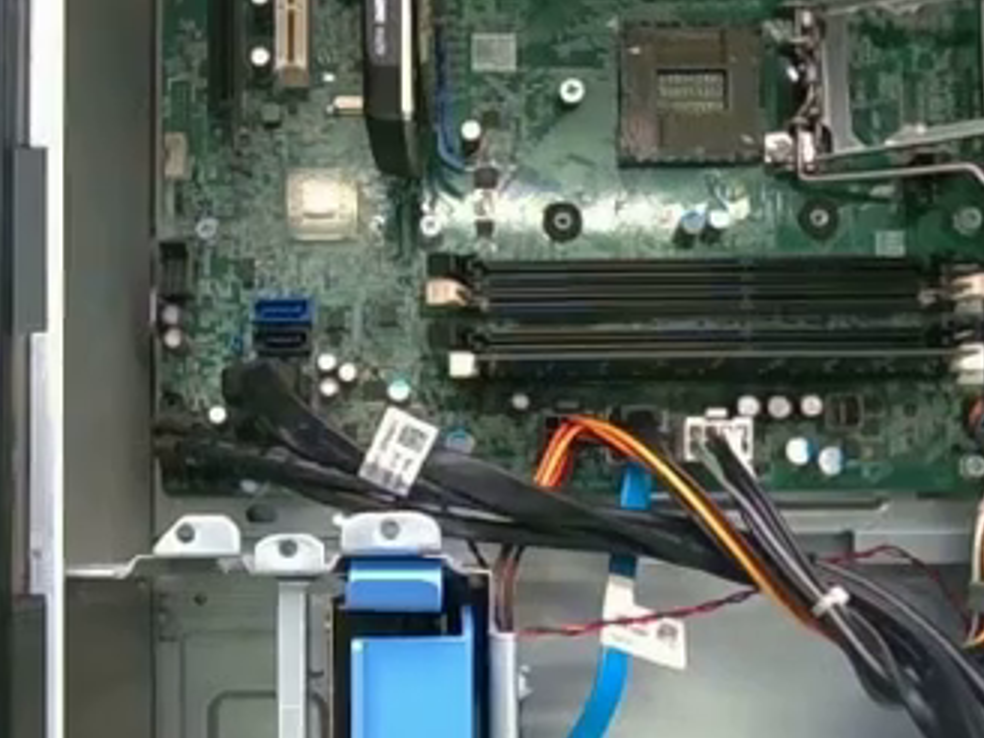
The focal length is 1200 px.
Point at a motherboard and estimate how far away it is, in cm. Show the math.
Location: (580, 97)
Endpoints: (161, 134), (980, 143)
Size in the image = √((980 - 161)² + (143 - 134)²) = 819 px
Real size ≈ 23.6 cm
Distance = focal length × real size / size in the image = 1200 × 23.6 / 819 = 34.6 cm
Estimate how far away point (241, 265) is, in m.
0.350
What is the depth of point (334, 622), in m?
0.213
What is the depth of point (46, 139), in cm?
20.1
